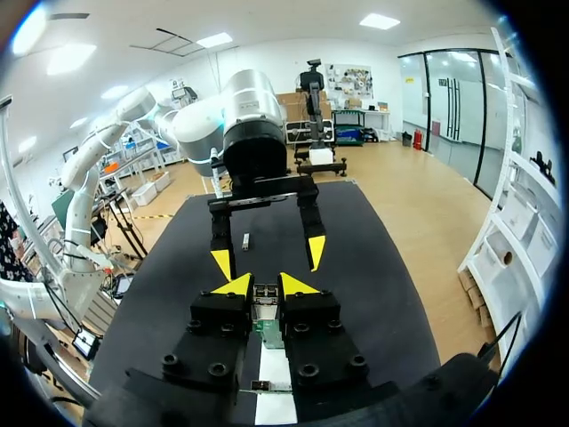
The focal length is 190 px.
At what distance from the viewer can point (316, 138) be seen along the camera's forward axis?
229.2 centimetres

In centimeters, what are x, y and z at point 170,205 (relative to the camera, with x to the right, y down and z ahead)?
(-146.7, -2.9, 242.5)

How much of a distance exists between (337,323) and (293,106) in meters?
3.61

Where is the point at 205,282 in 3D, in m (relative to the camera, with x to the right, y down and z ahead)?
(-0.148, 0.169, 0.378)

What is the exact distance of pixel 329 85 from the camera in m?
3.23

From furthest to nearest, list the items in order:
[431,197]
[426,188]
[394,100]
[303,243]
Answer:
[394,100] > [426,188] > [431,197] > [303,243]

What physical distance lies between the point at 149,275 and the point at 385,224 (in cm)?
172.9

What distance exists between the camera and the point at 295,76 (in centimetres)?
315.3

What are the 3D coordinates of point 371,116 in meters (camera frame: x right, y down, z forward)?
(2.290, -2.087, 3.546)

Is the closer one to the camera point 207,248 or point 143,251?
point 207,248

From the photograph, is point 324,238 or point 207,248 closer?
point 324,238

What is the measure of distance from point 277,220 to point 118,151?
210.73 inches

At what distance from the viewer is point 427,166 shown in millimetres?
2324

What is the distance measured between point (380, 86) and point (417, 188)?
2.92 meters

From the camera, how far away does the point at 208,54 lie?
285.0cm

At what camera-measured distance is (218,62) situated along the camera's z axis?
2.96 m

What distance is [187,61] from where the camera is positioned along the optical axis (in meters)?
2.95

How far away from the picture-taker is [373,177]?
2.22 meters

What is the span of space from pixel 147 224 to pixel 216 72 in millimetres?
3287

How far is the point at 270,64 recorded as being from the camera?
118.30 inches

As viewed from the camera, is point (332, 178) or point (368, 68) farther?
point (368, 68)

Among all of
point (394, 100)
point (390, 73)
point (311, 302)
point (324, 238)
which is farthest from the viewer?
point (394, 100)

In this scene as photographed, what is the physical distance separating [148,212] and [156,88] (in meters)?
3.26
